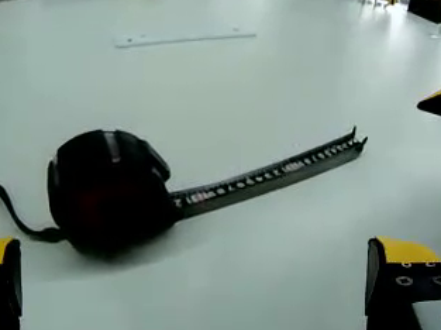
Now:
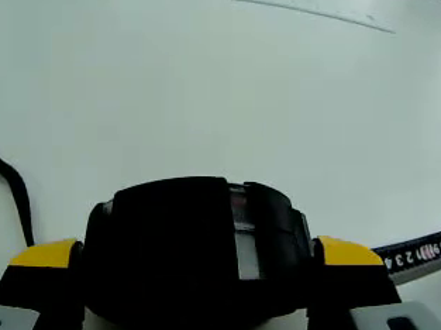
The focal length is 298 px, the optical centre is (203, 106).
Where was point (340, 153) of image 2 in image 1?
[206, 128]
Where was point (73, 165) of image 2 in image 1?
[33, 176]
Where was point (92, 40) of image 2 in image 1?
[23, 100]
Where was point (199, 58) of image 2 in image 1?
[99, 95]
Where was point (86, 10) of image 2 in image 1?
[12, 80]
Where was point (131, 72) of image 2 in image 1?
[55, 115]
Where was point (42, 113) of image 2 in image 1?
[4, 153]
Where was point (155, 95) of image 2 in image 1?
[74, 124]
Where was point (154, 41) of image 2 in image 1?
[66, 91]
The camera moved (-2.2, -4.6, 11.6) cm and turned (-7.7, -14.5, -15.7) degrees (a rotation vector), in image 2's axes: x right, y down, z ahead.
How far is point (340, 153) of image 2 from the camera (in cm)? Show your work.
In image 1: (206, 128)
Lens distortion: too large to triangulate
Depth ≈ 22.2 cm
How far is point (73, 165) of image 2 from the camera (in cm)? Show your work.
In image 1: (33, 176)
Lens distortion: too large to triangulate
Depth ≈ 18.2 cm
